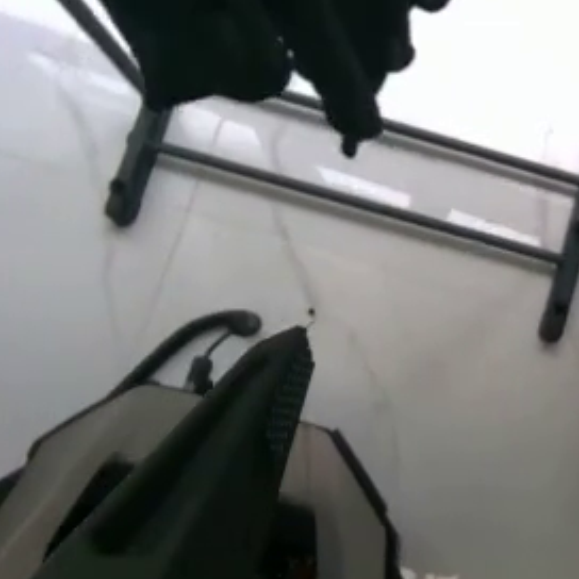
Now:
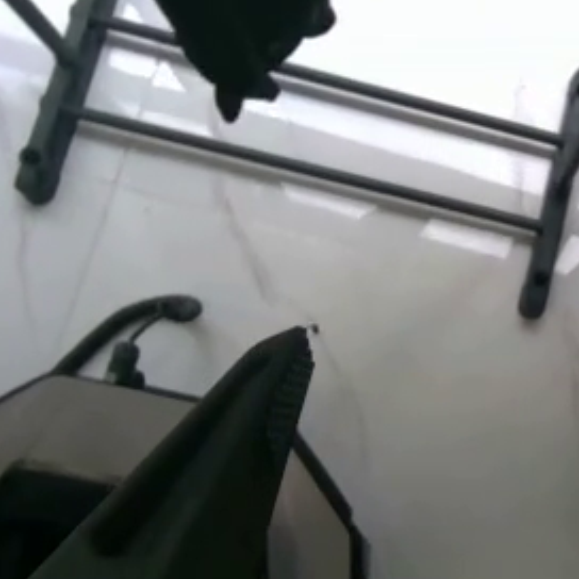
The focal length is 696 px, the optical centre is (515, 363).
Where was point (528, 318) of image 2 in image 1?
[548, 341]
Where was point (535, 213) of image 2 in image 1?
[557, 248]
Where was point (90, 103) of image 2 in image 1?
[169, 138]
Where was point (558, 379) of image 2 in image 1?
[572, 398]
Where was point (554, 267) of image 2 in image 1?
[572, 296]
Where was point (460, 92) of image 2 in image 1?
[495, 135]
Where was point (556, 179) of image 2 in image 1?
[578, 218]
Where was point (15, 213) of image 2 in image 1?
[103, 235]
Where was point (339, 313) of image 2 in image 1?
[379, 332]
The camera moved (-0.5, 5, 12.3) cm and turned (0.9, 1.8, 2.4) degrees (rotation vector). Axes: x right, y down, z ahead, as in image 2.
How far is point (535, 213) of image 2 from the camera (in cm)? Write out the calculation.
In image 1: (557, 248)
Lens distortion: small
With the camera's turn undone = (557, 248) rotated by (-0.9, -1.8, -2.4) degrees = (530, 258)
Parallax in y = 258 − 213 = 45 px
Pixels from centre = 258 − 363 = -105 px
Depth = (focal length × move down − pixels from centre × move ahead) ÷ parallax = (696 × 5 − (-105) × 12.3) ÷ 45 = (3480 − (-1291.5)) ÷ 45 = 4771.5 ÷ 45 = 106.0 cm
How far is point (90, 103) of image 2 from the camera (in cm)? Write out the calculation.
In image 1: (169, 138)
Lens distortion: too large to triangulate
Depth by eye ≈ 97.8 cm
